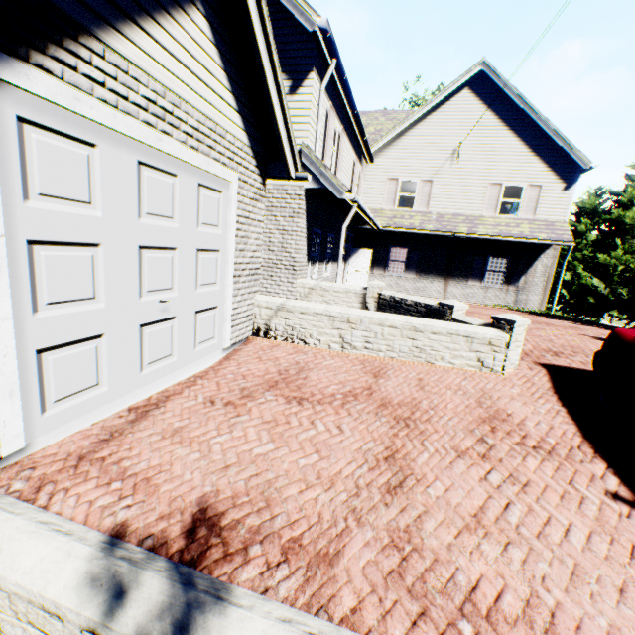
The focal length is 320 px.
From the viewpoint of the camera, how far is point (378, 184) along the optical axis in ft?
56.5

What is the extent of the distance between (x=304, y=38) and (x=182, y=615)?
10369mm

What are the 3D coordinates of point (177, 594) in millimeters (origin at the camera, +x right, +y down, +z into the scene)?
(-687, 1358, 1555)

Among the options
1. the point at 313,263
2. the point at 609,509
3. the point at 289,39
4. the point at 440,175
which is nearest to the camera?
the point at 609,509

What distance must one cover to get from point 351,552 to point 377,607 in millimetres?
388

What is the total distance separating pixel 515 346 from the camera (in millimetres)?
5523

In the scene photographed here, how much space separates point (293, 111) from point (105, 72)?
6.20m

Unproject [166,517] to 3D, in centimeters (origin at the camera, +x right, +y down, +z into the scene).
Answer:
(-128, 169, 268)

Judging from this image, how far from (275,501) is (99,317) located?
2.56m

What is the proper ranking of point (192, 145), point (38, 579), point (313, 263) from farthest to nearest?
point (313, 263) → point (192, 145) → point (38, 579)

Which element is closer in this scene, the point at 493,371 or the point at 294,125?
the point at 493,371

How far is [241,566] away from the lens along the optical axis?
243cm

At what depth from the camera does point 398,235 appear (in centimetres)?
1741

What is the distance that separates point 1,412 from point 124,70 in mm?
3252

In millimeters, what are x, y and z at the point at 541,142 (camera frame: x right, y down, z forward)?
(10581, -8282, 15016)

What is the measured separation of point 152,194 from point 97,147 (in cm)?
74

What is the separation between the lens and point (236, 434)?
3.88m

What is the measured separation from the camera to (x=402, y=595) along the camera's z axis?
7.63 ft

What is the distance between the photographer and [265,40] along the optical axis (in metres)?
4.45

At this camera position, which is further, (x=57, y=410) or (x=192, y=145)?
(x=192, y=145)

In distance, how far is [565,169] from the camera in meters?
14.9

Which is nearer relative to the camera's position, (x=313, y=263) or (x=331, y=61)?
(x=331, y=61)

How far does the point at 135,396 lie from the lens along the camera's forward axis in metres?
3.97
